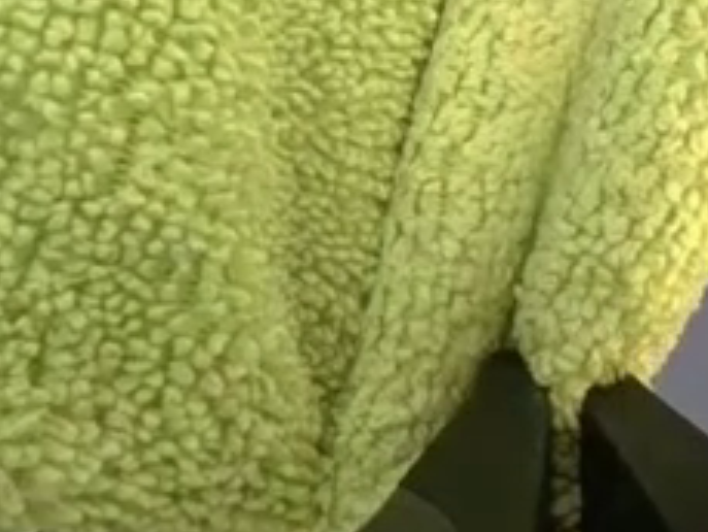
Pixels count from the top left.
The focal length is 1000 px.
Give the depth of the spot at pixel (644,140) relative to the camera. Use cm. Approx. 10.6 cm
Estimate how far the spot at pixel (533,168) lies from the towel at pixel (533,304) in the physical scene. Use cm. Approx. 1.7 cm
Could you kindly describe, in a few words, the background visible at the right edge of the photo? A plain bluish-grey area
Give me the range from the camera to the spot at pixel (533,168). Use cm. Approx. 11.5 cm
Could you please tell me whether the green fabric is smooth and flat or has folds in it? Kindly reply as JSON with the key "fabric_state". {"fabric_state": "has folds"}
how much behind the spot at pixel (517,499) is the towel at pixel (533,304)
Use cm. Approx. 3.5 cm
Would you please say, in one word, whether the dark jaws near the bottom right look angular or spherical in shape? Angular
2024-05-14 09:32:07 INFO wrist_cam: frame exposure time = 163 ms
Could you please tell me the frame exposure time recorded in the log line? The recorded frame exposure time is 163 ms.
